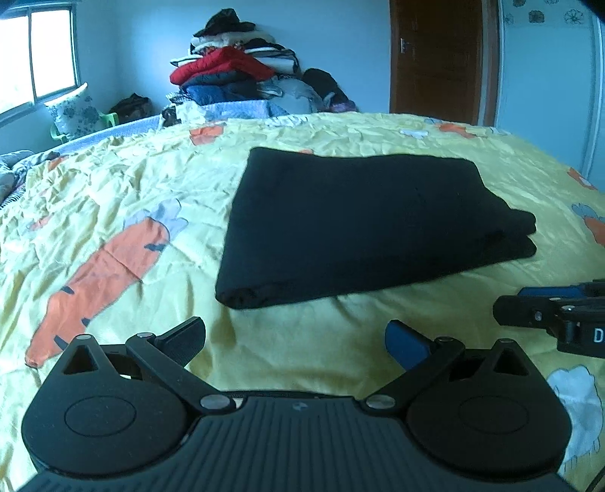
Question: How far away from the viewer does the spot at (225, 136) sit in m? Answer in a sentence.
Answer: The camera depth at the spot at (225, 136) is 0.533 m.

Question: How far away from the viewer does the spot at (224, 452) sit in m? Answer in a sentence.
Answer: The camera depth at the spot at (224, 452) is 0.043 m.

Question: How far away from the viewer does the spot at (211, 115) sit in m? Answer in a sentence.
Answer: The camera depth at the spot at (211, 115) is 0.920 m.

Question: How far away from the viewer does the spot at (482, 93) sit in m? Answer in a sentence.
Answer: The camera depth at the spot at (482, 93) is 1.780 m.

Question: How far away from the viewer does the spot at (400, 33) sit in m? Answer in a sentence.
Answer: The camera depth at the spot at (400, 33) is 1.700 m.

